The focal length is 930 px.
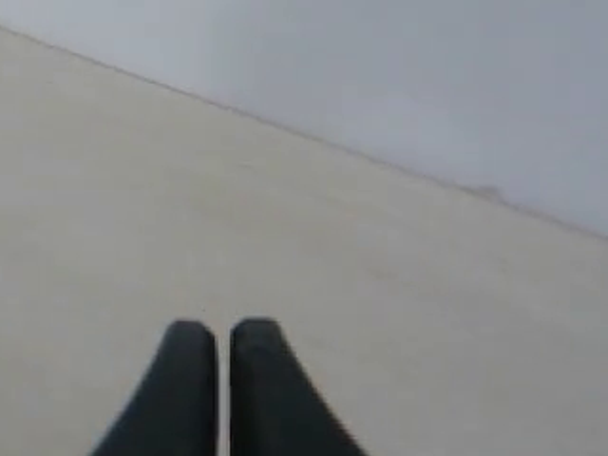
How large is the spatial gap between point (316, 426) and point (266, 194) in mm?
536

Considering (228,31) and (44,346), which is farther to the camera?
(228,31)

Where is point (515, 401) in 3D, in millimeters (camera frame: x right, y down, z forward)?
(110, 90, 516)

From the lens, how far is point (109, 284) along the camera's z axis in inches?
21.35

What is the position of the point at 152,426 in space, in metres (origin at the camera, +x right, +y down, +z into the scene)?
(-0.014, 0.019, 0.090)

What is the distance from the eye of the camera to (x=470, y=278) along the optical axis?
58.6 cm

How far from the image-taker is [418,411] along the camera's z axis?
1.651 feet

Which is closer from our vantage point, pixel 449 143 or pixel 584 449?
pixel 584 449

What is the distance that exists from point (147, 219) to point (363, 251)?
0.453ft

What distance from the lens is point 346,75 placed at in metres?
0.63

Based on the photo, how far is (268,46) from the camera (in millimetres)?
637

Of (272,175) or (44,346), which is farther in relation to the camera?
(272,175)

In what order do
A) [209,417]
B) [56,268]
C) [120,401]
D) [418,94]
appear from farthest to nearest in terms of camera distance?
[418,94] > [56,268] > [120,401] > [209,417]

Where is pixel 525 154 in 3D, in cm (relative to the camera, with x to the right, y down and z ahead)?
(14.1, -4.8, 61.3)

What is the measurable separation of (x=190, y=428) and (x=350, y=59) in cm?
54.6

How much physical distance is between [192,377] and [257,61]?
565mm

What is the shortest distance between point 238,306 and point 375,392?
0.300ft

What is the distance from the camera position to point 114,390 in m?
0.48

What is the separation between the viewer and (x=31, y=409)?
0.47m

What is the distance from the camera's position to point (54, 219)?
1.900 feet

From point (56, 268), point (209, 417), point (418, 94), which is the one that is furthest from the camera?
point (418, 94)

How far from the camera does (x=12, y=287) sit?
0.53 m

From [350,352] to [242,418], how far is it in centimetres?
43.5
